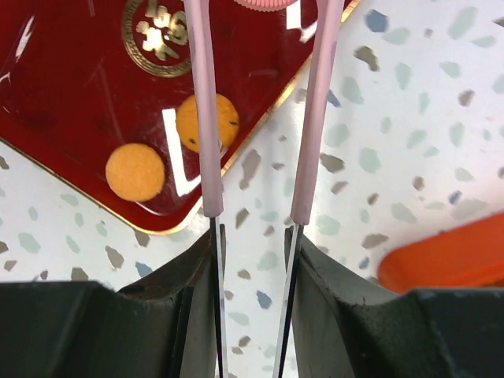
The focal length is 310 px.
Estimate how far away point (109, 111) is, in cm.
21.3
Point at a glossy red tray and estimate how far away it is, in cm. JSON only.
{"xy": [87, 90], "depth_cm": 20.9}
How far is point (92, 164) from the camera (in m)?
0.224
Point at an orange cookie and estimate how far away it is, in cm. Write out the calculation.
Pixel: (135, 167)
Opposite edges: (105, 172), (164, 172)
Apparent size = 164 - 105 = 59 px
Real size ≈ 4.2 cm
Depth = focal length * real size / apparent size = 310 * 4.2 / 59 = 22.1 cm
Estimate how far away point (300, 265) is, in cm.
9.9
